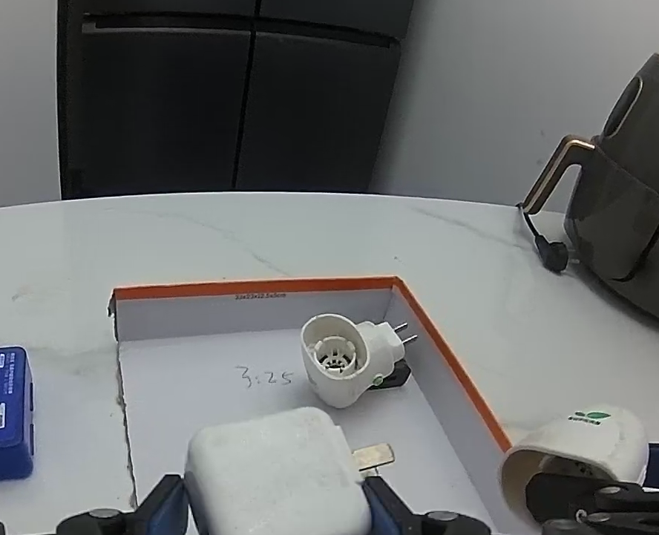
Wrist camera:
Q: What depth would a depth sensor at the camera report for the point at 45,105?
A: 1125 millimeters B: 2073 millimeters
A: A
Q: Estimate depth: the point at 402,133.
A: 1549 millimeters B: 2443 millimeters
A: A
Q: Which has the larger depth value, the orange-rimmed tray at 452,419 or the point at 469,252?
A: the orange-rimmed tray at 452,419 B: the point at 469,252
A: B
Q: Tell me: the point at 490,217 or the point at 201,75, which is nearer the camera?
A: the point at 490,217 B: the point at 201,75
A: A
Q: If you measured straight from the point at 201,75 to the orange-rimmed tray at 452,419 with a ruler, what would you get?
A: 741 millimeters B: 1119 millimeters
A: B
